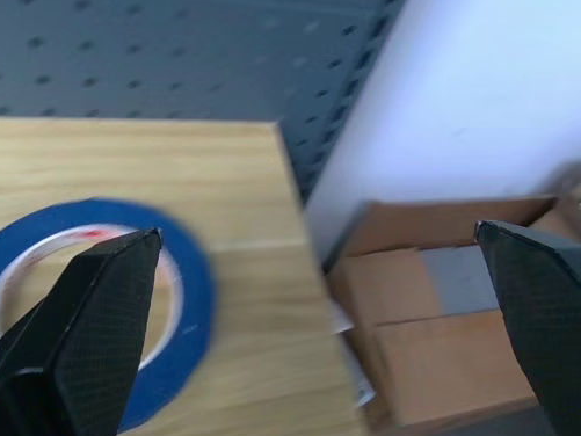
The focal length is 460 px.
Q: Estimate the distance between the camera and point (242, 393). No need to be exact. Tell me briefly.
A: Around 224 mm.
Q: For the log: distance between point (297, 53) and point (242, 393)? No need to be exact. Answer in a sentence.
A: It comes to 201 mm.
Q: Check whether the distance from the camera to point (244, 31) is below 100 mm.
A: No.
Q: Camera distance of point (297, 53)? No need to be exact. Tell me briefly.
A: Roughly 285 mm.
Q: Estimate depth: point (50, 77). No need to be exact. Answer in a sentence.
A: It's about 256 mm away.
